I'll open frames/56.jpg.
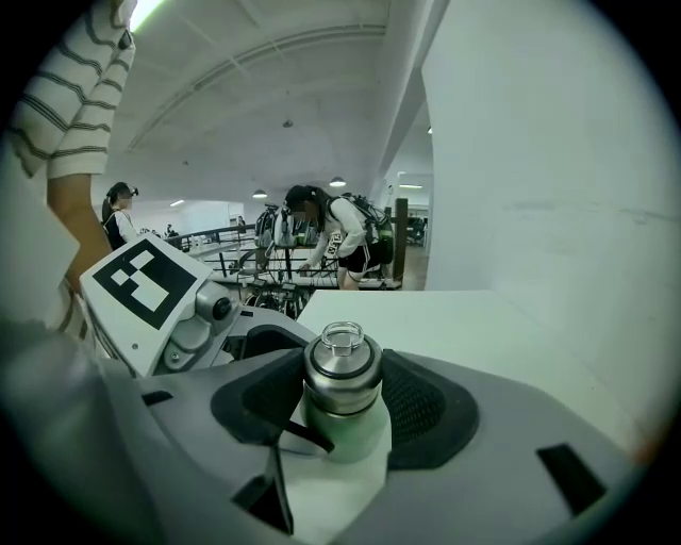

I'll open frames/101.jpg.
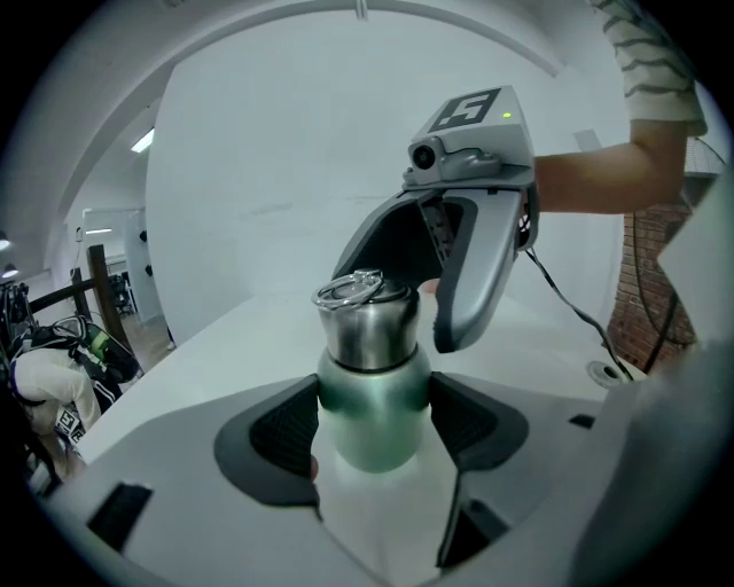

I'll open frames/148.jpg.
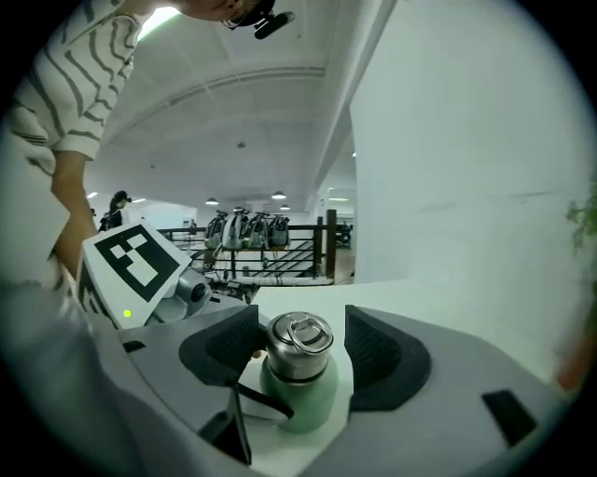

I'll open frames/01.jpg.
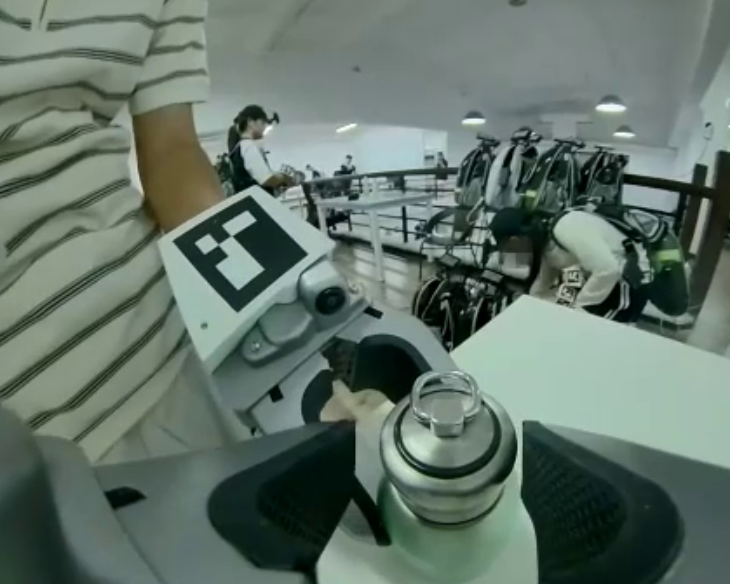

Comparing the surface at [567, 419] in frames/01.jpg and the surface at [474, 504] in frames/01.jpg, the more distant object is the surface at [567, 419] in frames/01.jpg.
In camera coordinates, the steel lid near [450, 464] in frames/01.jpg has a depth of 0.078 metres.
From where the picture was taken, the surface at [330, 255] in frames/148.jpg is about 2.364 metres away.
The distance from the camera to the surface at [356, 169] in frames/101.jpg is 0.469 metres.
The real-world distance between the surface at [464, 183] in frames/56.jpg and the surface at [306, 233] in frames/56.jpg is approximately 1.342 metres.
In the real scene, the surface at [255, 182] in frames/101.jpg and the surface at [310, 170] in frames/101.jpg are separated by 0.191 metres, point to point.
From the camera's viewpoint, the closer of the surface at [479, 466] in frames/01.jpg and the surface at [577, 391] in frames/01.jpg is the surface at [479, 466] in frames/01.jpg.
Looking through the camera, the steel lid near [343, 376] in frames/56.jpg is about 0.080 metres away.
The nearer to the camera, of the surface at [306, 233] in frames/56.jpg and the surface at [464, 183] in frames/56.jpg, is the surface at [464, 183] in frames/56.jpg.
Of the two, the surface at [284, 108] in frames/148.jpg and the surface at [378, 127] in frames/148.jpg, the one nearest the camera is the surface at [378, 127] in frames/148.jpg.
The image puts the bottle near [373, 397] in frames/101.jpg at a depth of 0.083 metres.
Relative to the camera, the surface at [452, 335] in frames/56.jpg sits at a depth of 0.284 metres.
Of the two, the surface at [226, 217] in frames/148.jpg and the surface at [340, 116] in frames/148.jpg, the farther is the surface at [226, 217] in frames/148.jpg.
